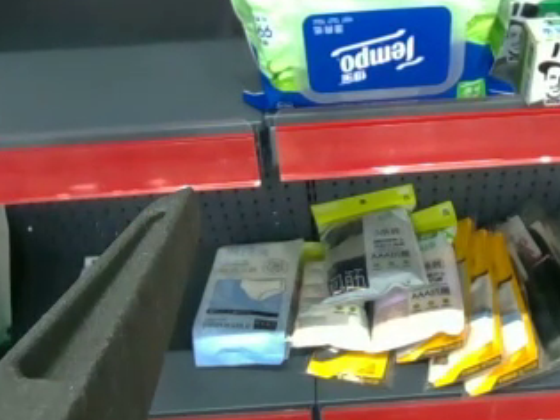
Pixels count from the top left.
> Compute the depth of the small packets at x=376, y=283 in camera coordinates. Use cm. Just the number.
73.2
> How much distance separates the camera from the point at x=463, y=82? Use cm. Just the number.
38.9
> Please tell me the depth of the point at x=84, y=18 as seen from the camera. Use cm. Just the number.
59.7
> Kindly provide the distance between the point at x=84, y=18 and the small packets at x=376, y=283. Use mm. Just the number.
429
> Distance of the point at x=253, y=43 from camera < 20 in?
Yes.
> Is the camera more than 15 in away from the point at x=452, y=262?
Yes.
